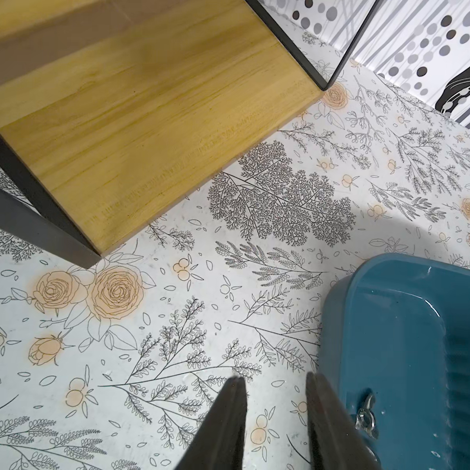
Prompt: Tool tip moves 4cm along its heading. Still short of the flower-printed table cover at (57,364) afterwards? (Y/N)
Response: Y

Prompt: How far left or right of the fingertips is the flower-printed table cover at (57,364)? Tell me briefly.
Response: That's 15.1cm left.

